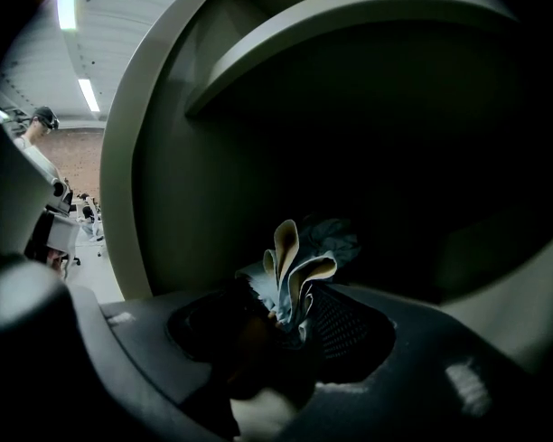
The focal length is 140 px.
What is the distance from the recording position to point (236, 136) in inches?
5.62

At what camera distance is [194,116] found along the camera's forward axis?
101 mm

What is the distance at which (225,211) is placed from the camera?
0.152m

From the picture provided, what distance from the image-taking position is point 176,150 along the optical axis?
0.329 feet

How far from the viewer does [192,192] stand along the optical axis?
0.121 metres

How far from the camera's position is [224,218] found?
0.152 m

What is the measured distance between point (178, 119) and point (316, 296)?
0.616 ft

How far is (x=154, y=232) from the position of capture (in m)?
0.100

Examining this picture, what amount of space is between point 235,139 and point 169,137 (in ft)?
0.241

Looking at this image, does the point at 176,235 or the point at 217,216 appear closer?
the point at 176,235

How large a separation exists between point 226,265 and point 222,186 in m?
0.095

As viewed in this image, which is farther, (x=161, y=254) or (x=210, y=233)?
(x=210, y=233)

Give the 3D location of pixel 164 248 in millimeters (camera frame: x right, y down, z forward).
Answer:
(-109, 27, 109)

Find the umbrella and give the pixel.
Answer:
[293, 264]

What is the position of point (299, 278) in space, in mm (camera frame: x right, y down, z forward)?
(16, 41, 93)

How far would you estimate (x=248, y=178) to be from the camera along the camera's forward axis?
16.6 centimetres

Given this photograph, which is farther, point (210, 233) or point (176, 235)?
point (210, 233)

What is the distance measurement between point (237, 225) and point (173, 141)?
0.115m
